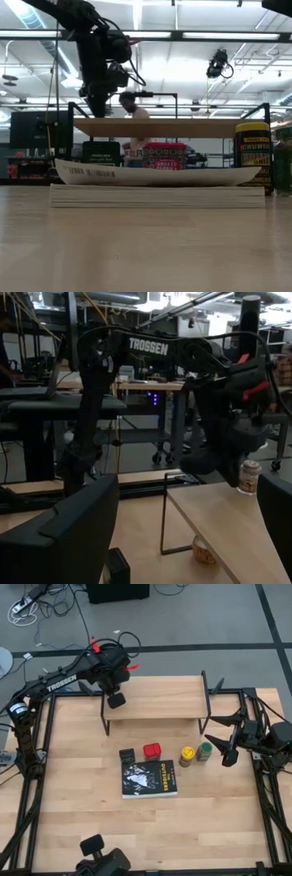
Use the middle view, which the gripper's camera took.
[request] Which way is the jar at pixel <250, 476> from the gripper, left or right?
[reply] Right.
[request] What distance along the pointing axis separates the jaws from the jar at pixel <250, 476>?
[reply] 34.8 cm.
